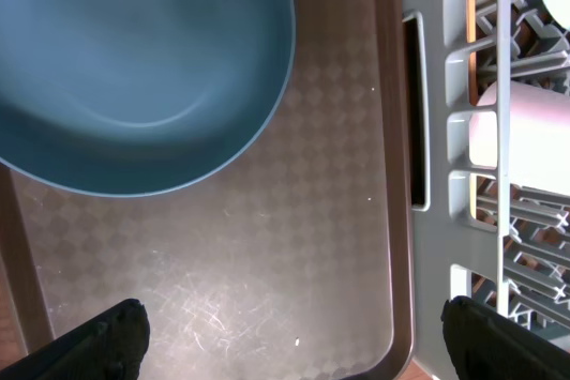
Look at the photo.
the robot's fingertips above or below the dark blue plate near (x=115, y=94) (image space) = below
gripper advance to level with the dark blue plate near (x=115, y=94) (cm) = 17.0
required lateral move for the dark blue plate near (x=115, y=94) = left
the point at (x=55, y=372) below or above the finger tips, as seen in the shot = below
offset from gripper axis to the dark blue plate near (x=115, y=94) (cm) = left by 12.1, up by 2.8
